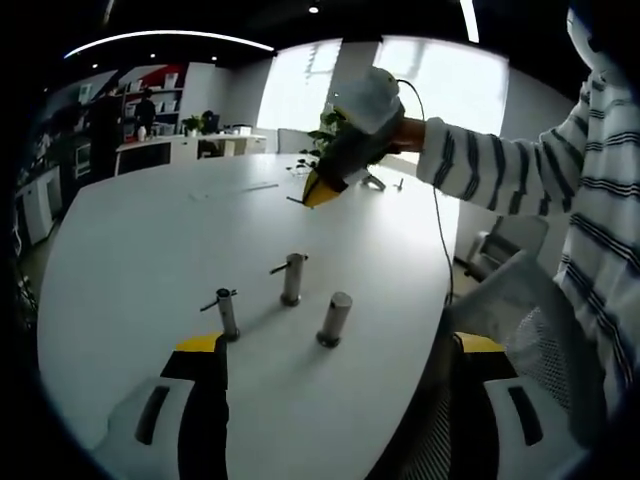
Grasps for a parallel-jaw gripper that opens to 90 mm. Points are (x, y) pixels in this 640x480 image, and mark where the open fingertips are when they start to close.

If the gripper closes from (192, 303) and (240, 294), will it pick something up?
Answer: No

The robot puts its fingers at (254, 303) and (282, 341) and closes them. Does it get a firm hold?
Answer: No

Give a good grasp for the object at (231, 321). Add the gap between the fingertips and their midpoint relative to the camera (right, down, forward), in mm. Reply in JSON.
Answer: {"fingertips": [[199, 340], [247, 294]], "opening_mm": 73, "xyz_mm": [-102, 66, 171]}

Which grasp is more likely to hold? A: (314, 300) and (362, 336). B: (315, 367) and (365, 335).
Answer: A

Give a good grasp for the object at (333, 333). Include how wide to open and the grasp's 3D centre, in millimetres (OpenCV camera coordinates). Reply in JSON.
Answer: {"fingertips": [[309, 332], [356, 309]], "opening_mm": 62, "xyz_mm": [0, 75, 200]}

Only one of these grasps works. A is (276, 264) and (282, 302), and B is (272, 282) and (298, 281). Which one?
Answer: A

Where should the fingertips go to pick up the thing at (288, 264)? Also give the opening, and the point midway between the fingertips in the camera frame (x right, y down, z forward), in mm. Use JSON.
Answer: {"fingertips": [[258, 283], [311, 280]], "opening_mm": 61, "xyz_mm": [-54, 42, 230]}

